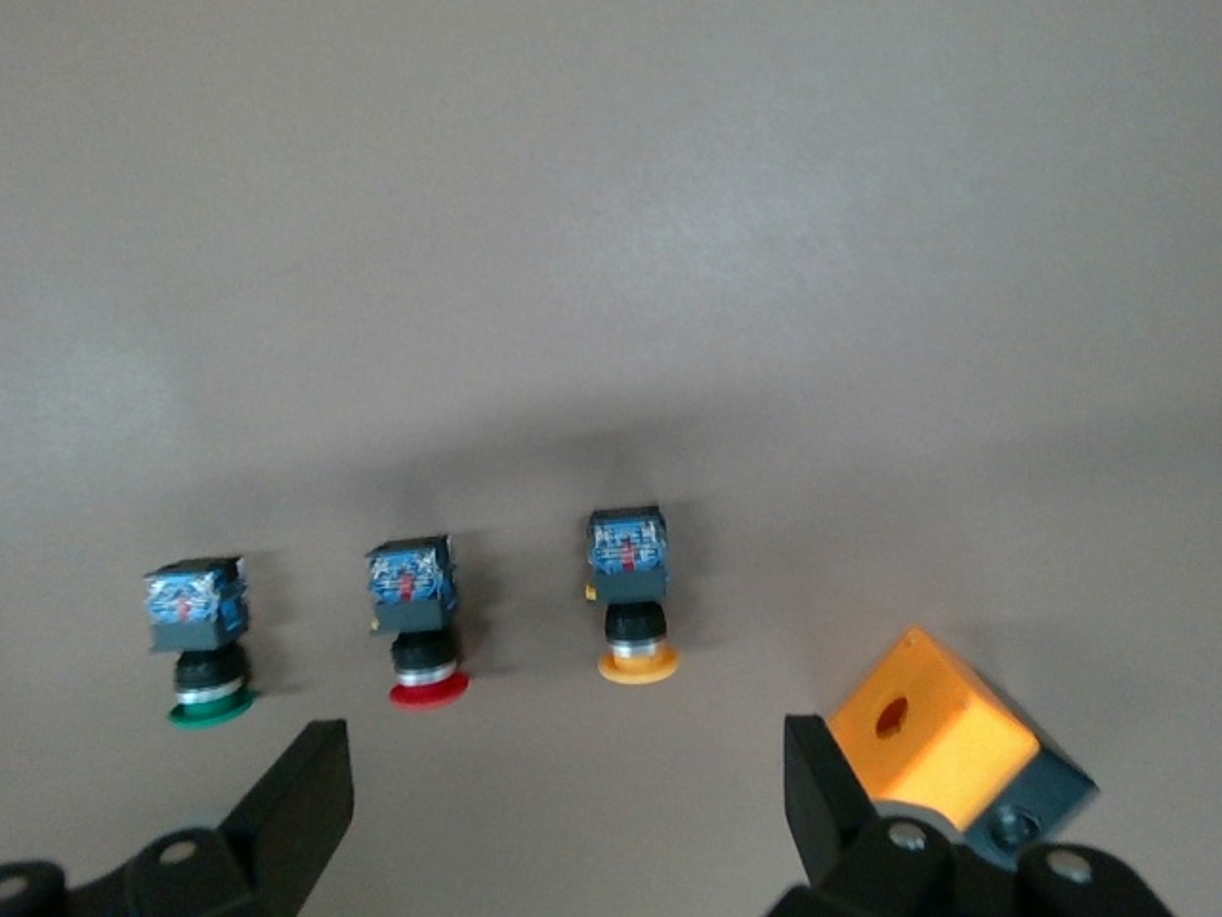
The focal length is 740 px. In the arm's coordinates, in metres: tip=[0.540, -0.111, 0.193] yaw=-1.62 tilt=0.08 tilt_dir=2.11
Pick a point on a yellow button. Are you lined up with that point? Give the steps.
Yellow button: at (631, 595)
Going straight down, the gripper lands at: (614, 530)
Error right in the image ≈ 0.007 m
Error up in the image ≈ -0.030 m
Image right, in the arm's axes = (cos(yaw), sin(yaw)) = (cos(-1.62), sin(-1.62)) = (-0.049, -0.999)
Image up, in the arm's axes = (-sin(yaw), cos(yaw)) = (0.999, -0.049)
Move = error right · image right + error up · image up = 0.007 · (-0.049, -0.999) + (-0.030) · (0.999, -0.049) = (-0.030, -0.006) m
Target = tip + move = (0.540, -0.111) + (-0.030, -0.006) = (0.510, -0.117) m
Distance to move = √((-0.030)² + (-0.006)²) = 0.031 m
Lined up (within 0.02 m)? 0.031 ≥ 0.02, so no
